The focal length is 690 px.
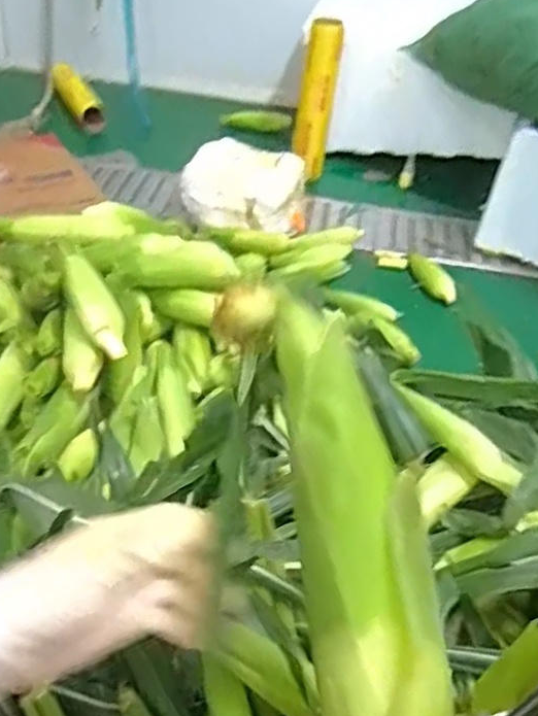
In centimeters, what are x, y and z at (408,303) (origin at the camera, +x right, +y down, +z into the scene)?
(32.5, -12.4, 168.3)

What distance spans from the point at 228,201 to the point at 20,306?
0.738 meters

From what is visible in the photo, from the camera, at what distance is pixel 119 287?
3.423ft

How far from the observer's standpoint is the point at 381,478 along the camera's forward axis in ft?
1.048

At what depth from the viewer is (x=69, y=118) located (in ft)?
7.296

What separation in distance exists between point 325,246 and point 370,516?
4.817 feet

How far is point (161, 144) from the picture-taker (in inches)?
89.73

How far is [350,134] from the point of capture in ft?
7.260

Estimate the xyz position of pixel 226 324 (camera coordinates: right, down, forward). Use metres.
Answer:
(-0.024, -0.018, 0.379)

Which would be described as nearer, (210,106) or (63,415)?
(63,415)

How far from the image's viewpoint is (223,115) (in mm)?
2349

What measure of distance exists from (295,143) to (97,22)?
0.937 m

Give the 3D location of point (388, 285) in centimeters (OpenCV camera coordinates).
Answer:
(28.5, -17.0, 173.5)

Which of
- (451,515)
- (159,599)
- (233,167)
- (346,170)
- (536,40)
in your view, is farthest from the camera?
(346,170)

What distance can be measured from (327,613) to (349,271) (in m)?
1.472

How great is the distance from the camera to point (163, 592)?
0.377 metres

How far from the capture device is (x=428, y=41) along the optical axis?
1.947 m

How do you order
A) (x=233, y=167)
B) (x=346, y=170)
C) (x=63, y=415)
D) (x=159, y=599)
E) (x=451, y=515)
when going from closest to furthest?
(x=159, y=599), (x=451, y=515), (x=63, y=415), (x=233, y=167), (x=346, y=170)

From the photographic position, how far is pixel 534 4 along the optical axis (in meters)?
1.634

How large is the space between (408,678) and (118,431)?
2.476ft

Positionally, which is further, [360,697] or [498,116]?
[498,116]

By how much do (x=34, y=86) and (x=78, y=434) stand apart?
1816mm

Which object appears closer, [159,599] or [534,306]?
[159,599]
